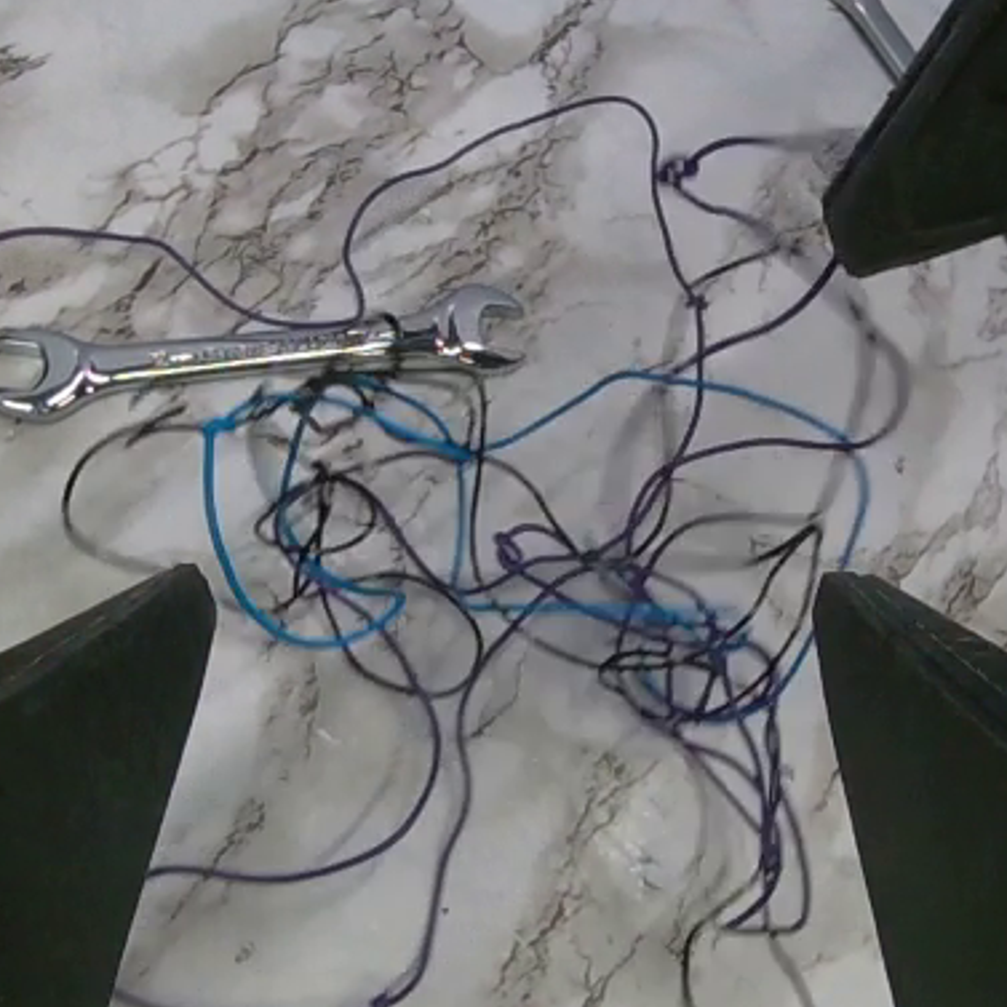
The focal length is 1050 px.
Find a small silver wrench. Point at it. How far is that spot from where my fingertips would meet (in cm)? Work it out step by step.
Where the fingertips would meet: pixel (517, 604), depth ≈ 14.9 cm
Small silver wrench: pixel (439, 337), depth ≈ 31.3 cm
Ahead = object depth − fingertip depth = 31.3 − 14.9 = 16.4 cm
Right of the fingertips ≈ -3.0 cm
Down from the fingertips ≈ -5.9 cm
Distance = √(ahead² + right² + down²) = √(16.4² + (-3.0)² + (-5.9)²) = 17.7 cm
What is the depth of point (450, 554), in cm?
29.1
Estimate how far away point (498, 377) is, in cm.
31.9
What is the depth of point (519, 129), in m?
0.361
